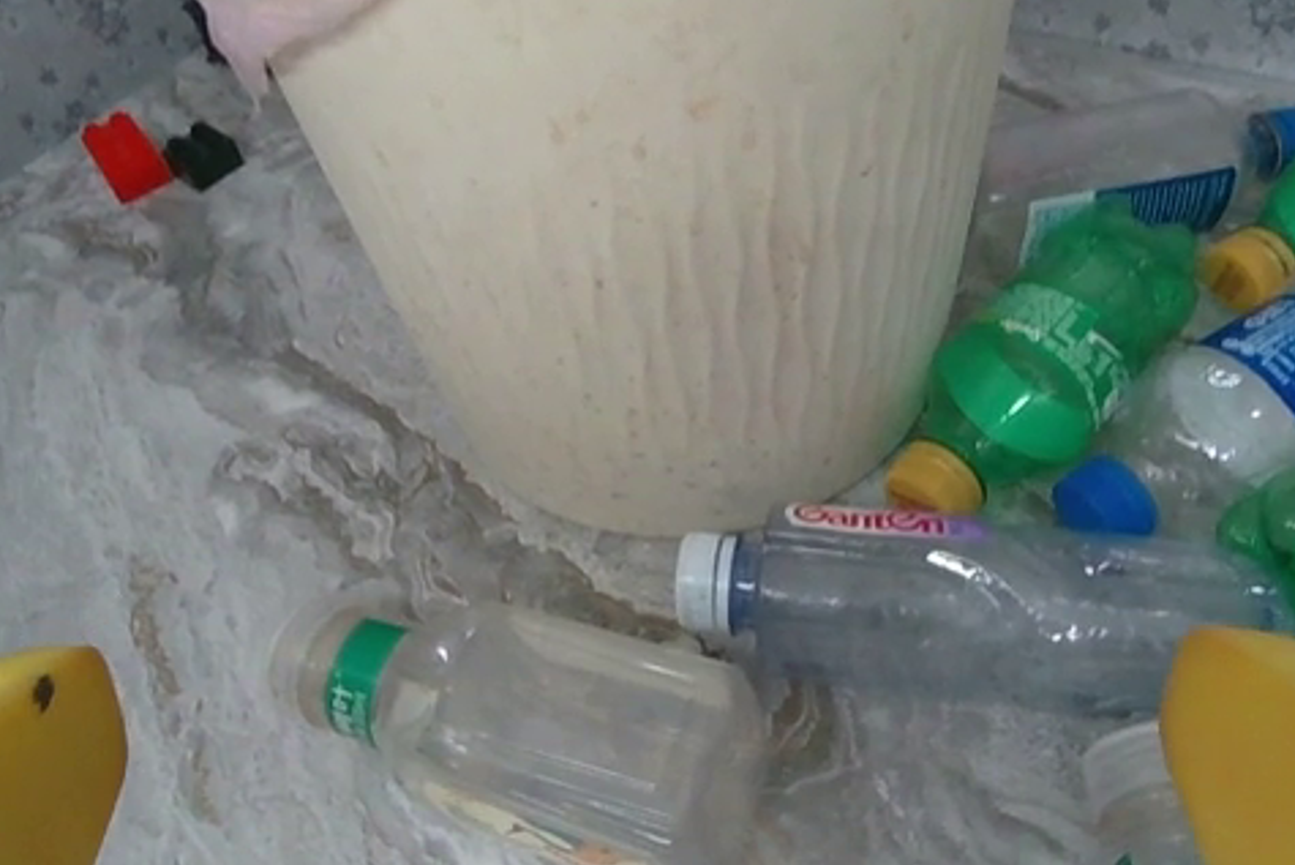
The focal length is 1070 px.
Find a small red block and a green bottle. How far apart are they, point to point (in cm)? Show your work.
Small red block: at (121, 148), depth ≈ 61.5 cm
Green bottle: at (1029, 380), depth ≈ 37.0 cm
Gap across the image ≈ 44.9 cm
Depth gap = 61.5 − 37.0 = 24.5 cm
Distance = √(gap across the image² + depth gap²) = √(44.9² + 24.5²) = 51.1 cm
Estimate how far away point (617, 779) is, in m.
0.294
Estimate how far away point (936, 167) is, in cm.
31.1
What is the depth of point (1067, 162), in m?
0.455
